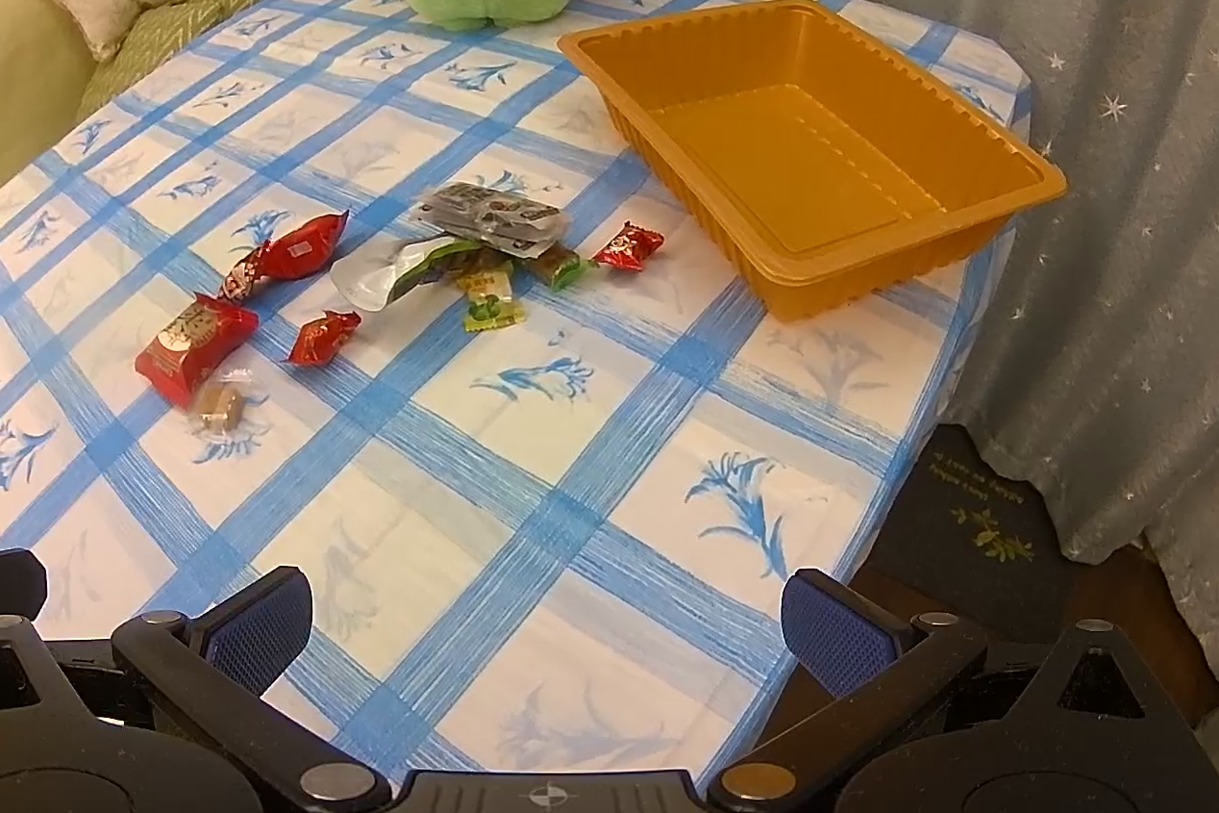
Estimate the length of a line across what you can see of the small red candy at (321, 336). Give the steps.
Physical size ≈ 3.6 cm
Opposite edges: (297, 366), (341, 313)
Apparent size = sqrt((341 - 297)^2 + (366 - 313)^2) = 69 px
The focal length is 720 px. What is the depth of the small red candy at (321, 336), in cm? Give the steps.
Distance from the camera = focal length * physical size / apparent size = 720 * 3.6 / 69 = 37.6 cm
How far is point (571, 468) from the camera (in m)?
0.319
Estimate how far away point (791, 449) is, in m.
0.312
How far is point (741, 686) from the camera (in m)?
0.249
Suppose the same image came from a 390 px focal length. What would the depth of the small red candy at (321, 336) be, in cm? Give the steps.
Distance from the camera = focal length * physical size / apparent size = 390 * 3.6 / 69 = 20.3 cm
